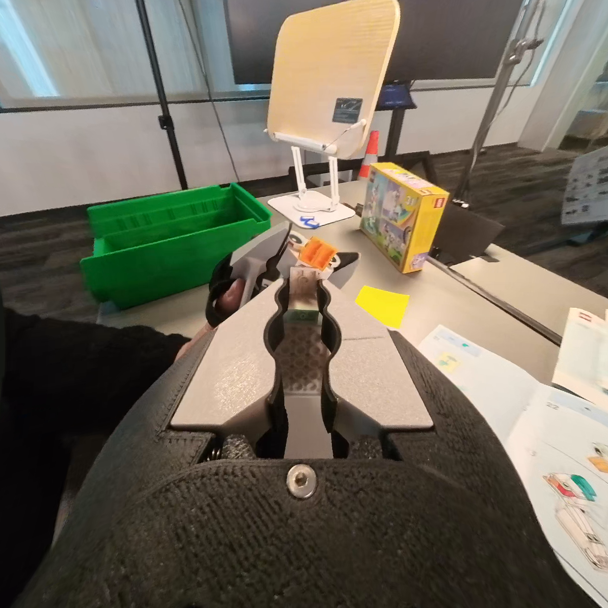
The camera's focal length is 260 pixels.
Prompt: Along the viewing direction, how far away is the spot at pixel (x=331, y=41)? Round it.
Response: approx. 0.50 m

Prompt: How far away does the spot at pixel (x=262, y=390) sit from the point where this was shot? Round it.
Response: approx. 0.07 m

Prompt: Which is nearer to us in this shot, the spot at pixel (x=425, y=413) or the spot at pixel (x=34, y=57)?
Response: the spot at pixel (x=425, y=413)

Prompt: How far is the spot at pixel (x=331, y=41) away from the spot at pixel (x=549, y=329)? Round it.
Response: approx. 0.64 m

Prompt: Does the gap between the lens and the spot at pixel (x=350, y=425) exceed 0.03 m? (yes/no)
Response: yes

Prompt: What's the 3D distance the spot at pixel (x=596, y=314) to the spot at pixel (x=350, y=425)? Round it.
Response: approx. 0.53 m

